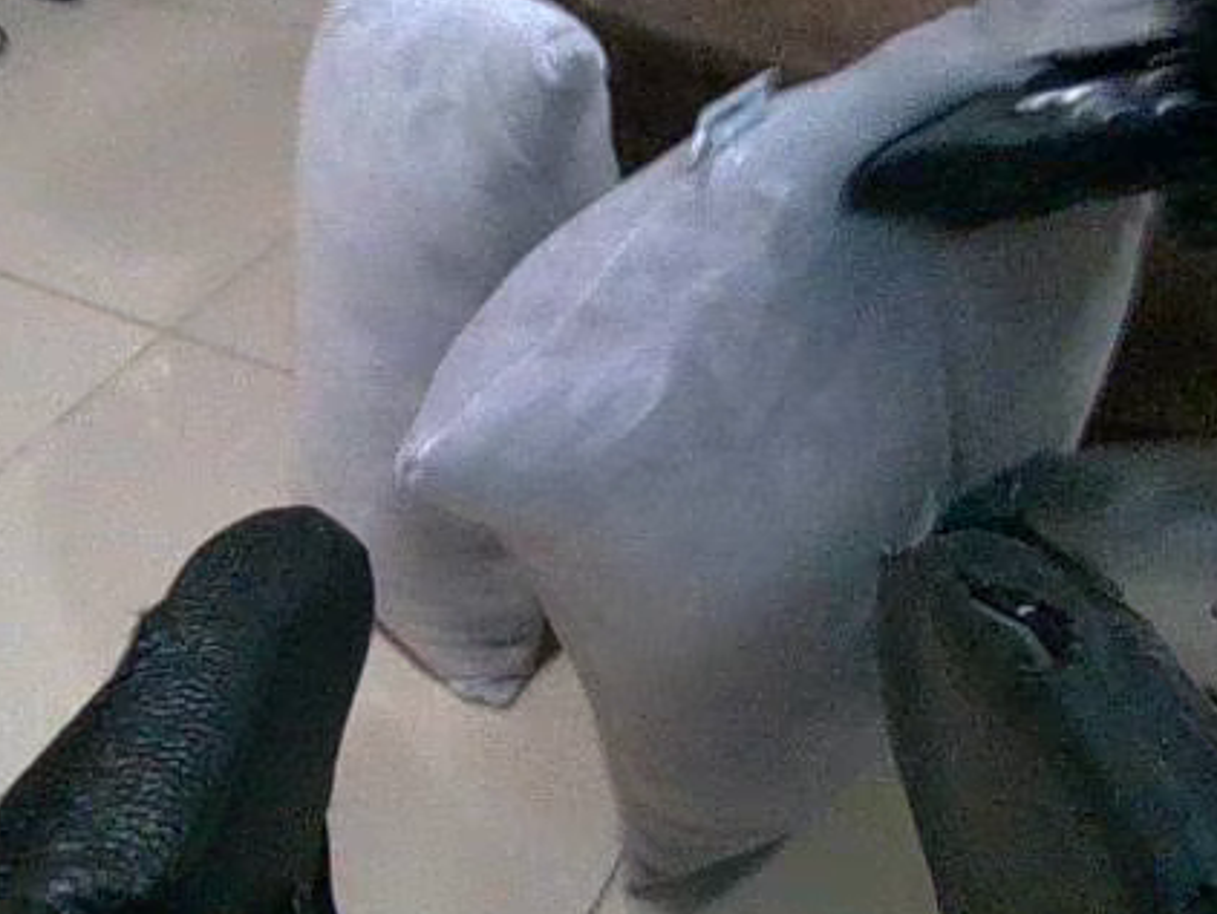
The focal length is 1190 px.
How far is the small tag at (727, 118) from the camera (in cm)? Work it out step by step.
True span: about 2.6 cm
Opposite edges: (692, 142), (776, 86)
Span in the image = sqrt((776 - 692)^2 + (142 - 86)^2) = 101 px
Depth = focal length * true span / span in the image = 1190 * 2.6 / 101 = 30.6 cm
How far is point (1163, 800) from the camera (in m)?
0.063
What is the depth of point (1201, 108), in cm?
25.6
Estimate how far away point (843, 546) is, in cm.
37.3
